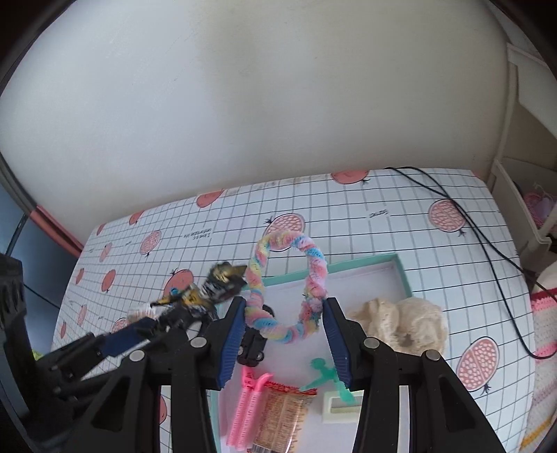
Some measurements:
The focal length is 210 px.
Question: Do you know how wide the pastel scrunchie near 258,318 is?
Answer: roughly 1.9 inches

